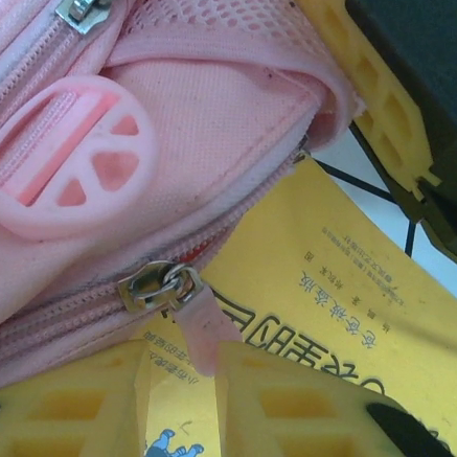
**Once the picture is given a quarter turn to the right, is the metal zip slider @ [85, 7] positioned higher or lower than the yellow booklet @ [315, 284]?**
Higher

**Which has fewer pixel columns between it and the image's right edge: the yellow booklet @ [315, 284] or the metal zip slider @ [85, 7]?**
The yellow booklet

